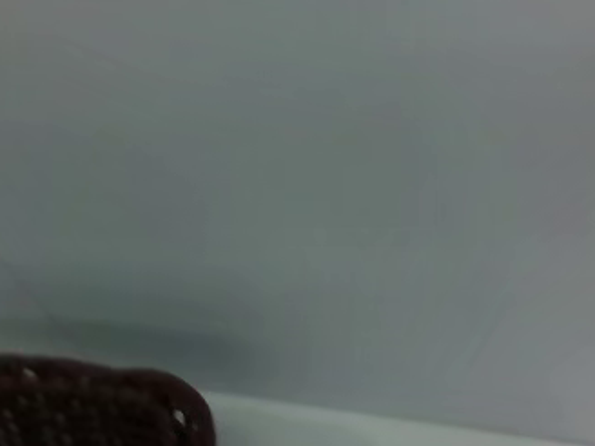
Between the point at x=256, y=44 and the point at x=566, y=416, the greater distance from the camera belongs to the point at x=566, y=416.
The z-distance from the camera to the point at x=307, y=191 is 13.1 in.
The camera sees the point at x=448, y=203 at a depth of 12.3 in.
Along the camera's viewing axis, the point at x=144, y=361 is 18.4 in out.
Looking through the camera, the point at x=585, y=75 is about 10.1 in away.
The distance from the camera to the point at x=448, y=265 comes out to 13.2 in.
